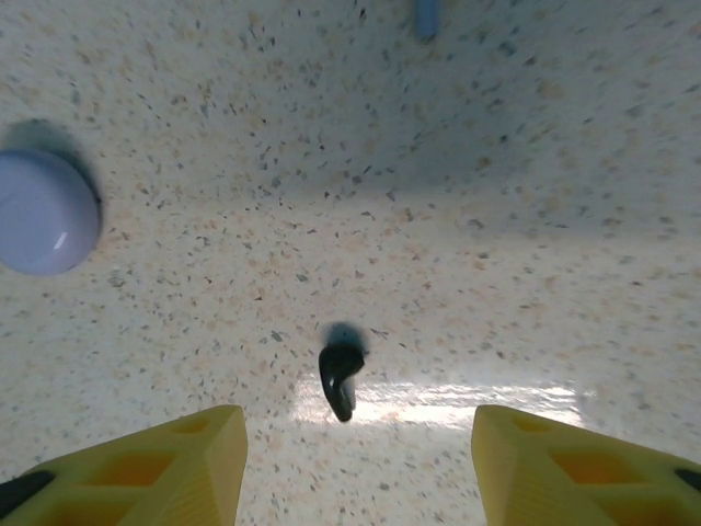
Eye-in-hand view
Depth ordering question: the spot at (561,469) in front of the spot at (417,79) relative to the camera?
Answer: yes
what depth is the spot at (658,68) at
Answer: 11.7 centimetres
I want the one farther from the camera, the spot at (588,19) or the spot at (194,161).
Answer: the spot at (194,161)
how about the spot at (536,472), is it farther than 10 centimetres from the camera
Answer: no
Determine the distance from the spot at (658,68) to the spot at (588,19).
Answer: 2.3 centimetres
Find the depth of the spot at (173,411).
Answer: 18.6 centimetres
